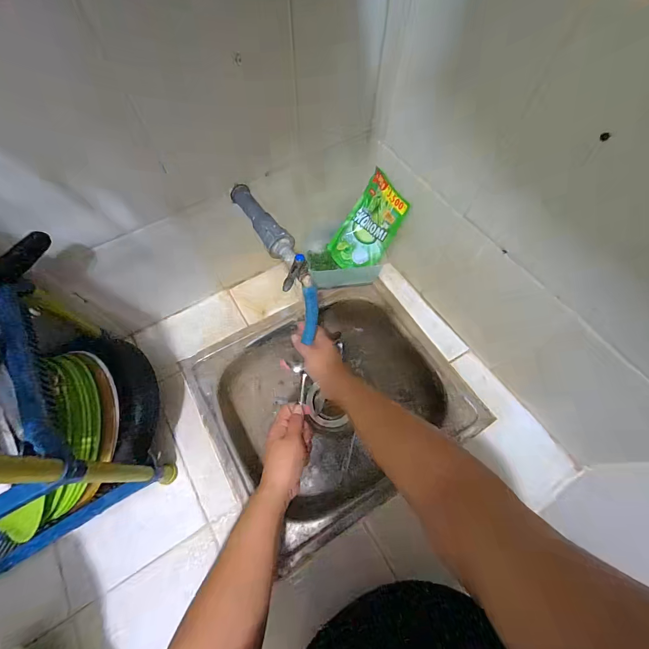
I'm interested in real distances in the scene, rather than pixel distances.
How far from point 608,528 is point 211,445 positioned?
2.717ft

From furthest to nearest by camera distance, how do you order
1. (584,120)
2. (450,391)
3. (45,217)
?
(450,391) → (45,217) → (584,120)

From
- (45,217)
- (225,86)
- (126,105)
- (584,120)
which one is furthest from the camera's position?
(225,86)

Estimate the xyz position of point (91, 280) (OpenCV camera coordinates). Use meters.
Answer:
(-0.368, -0.069, 0.497)

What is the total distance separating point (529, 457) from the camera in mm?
533

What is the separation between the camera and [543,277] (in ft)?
1.33

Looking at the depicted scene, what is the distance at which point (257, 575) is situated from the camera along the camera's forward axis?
13.23 inches

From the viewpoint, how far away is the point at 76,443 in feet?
1.35

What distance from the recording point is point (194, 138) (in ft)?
1.59

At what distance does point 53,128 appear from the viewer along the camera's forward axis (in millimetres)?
352

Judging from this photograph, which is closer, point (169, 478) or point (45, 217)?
point (45, 217)

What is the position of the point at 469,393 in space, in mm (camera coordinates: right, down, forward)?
(268, 127, 581)

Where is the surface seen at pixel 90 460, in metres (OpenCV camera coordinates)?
(-0.310, 0.179, 0.417)

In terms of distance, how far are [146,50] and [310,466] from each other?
2.298ft

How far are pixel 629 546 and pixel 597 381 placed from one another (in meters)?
0.48

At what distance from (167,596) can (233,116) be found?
72.0 centimetres

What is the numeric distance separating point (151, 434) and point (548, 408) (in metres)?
0.64

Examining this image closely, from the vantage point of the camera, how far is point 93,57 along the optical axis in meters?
0.38

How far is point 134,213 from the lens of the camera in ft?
1.43

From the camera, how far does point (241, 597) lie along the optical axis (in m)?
0.32

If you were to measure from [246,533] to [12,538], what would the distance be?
0.35 m

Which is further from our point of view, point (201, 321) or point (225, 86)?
point (201, 321)
